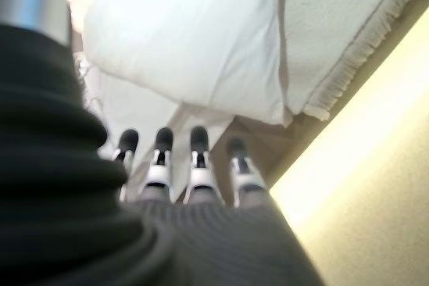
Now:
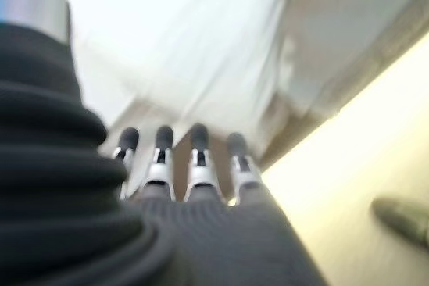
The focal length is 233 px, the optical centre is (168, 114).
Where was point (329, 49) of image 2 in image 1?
[311, 58]
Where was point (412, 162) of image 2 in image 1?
[424, 143]
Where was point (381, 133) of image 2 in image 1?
[392, 123]
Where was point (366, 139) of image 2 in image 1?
[380, 130]
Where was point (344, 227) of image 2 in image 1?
[375, 213]
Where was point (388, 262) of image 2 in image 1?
[420, 239]
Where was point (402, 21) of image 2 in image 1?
[365, 28]
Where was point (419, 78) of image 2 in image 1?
[416, 71]
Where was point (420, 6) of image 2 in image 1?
[377, 14]
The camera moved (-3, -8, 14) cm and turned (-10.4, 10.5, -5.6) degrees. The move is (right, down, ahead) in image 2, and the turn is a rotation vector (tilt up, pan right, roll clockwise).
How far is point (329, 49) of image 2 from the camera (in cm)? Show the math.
Match in image 1: (311, 58)
Lens distortion: small
With the camera's turn undone = (311, 58) rotated by (10.4, -10.5, 5.6) degrees = (270, 30)
Disparity in x = 270 - 329 = -59 px
Pixels from centre = 270 - 168 = 102 px
Depth = (focal length * move right - pixels from centre * move ahead) / disparity = (233 * (-3) - 102 * 14) / (-59) = (-699 - 1428) / (-59) = -2127 / (-59) = 36.1 cm
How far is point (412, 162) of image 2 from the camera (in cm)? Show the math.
Match in image 1: (424, 143)
Lens distortion: too large to triangulate
Depth: about 45.0 cm
